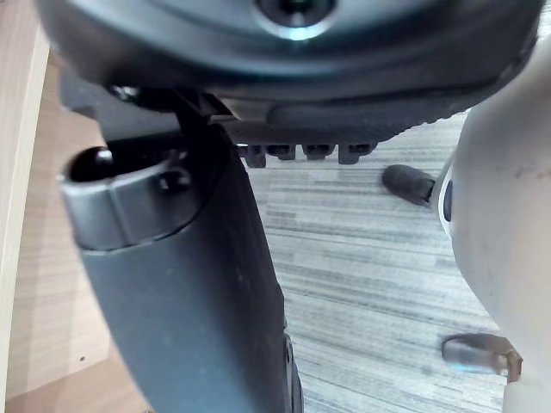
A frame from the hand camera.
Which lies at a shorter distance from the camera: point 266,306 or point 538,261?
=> point 266,306
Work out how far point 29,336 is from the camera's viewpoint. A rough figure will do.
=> 48 cm
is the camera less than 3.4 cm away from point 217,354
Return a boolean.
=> false
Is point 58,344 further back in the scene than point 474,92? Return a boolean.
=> true
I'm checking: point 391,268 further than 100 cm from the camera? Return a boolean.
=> false
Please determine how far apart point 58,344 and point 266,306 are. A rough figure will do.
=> 70 cm
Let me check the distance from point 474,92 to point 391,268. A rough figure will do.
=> 54 cm
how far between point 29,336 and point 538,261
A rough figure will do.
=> 72 cm
